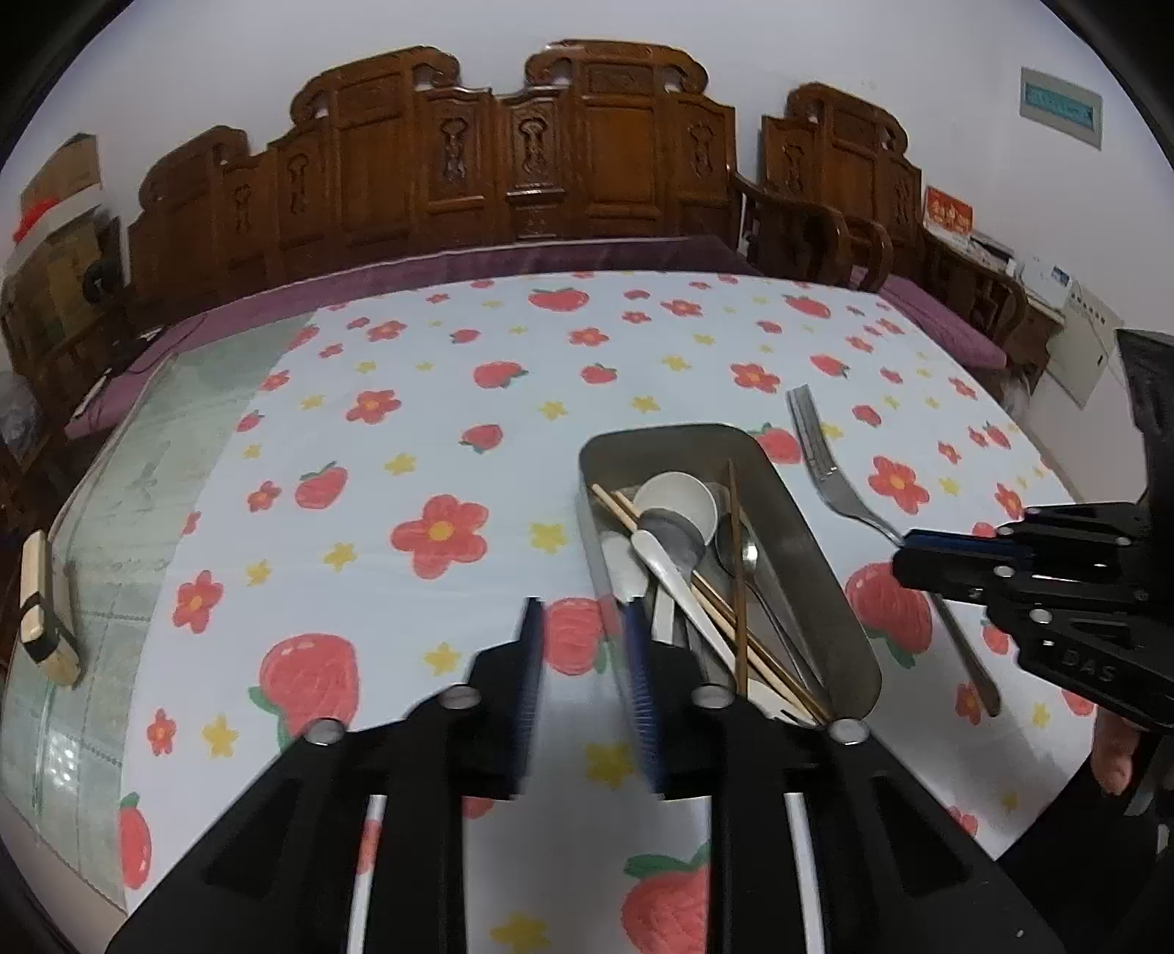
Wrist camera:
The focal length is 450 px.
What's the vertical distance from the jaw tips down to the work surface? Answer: 11.9 cm
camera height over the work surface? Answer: 23.9 cm
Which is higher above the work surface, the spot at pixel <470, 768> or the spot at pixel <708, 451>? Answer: The spot at pixel <470, 768>
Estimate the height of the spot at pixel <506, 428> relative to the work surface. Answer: 0.0 cm
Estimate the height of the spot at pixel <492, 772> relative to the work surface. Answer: 15.6 cm
